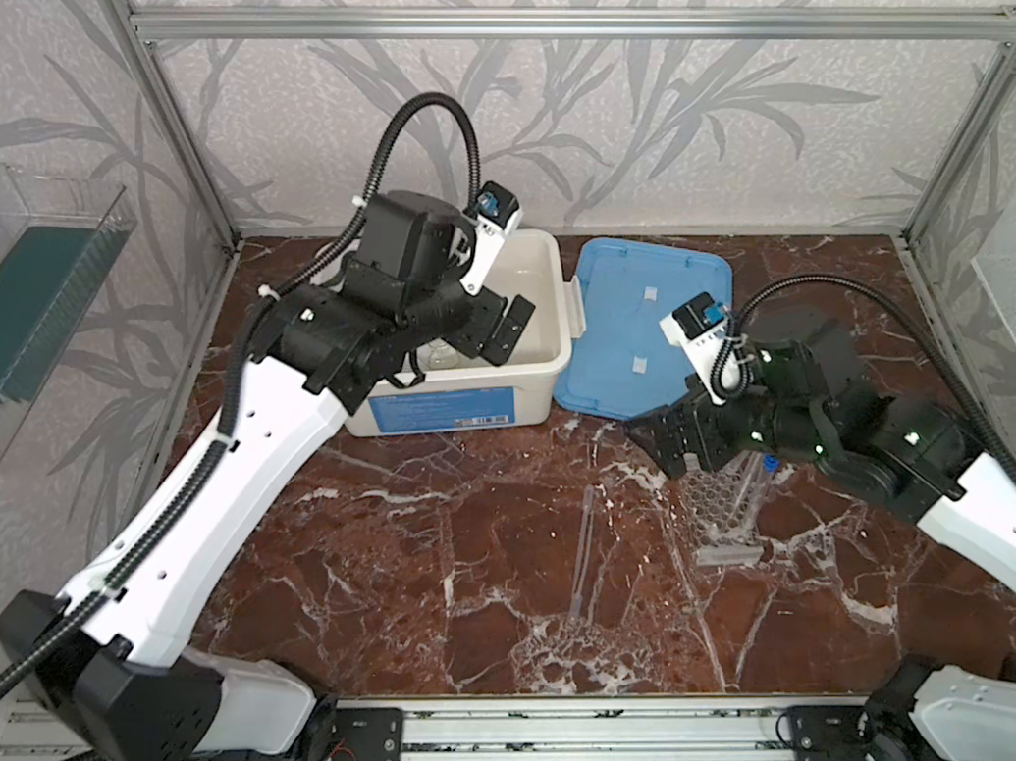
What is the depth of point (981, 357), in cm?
112.0
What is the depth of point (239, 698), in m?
0.54
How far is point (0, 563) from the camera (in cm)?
76.9
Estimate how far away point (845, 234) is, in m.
1.25
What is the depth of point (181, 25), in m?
0.96
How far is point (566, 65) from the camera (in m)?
1.04
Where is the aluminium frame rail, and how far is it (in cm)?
(147, 25), 95.5 cm
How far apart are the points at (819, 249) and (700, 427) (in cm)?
71.5
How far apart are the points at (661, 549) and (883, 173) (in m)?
0.73
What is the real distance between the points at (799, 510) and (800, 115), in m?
0.59
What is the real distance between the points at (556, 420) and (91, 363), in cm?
60.8
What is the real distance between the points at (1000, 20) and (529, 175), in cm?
69.1
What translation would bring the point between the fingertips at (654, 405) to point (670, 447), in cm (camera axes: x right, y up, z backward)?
-0.2, -2.1, 10.2
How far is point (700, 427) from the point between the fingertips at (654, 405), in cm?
10.8
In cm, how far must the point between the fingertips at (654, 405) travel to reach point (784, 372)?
20.3
